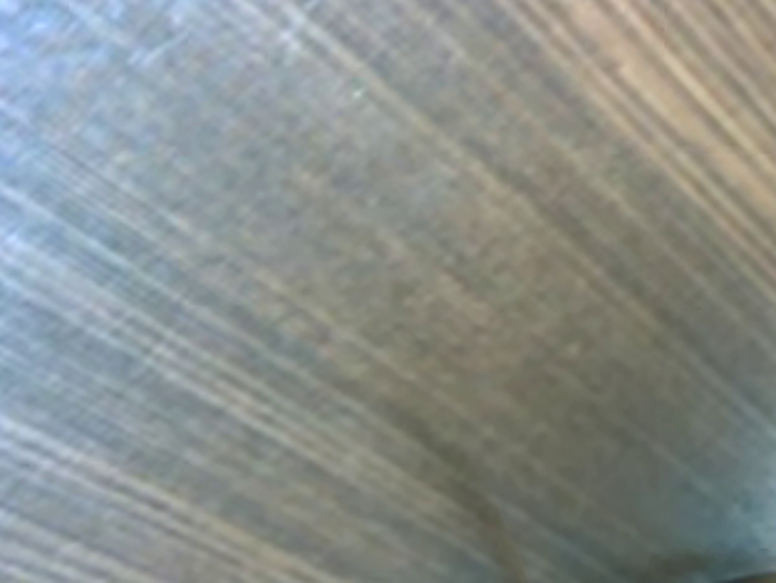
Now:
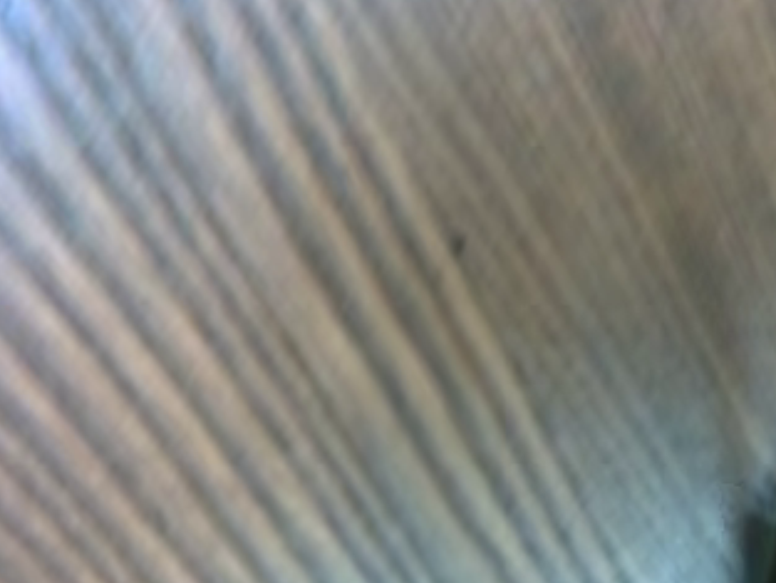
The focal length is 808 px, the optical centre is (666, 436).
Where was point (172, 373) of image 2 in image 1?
out of view
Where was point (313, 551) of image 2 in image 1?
out of view
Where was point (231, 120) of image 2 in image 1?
out of view
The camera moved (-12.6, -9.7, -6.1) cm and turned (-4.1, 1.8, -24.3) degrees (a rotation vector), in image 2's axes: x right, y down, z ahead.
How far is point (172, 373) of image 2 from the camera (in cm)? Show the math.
Same point in image 1: out of view, so can't triangulate
Depth by eye ≈ 10.3 cm
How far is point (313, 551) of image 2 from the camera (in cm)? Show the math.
Same point in image 1: out of view, so can't triangulate
Depth by eye ≈ 12.1 cm
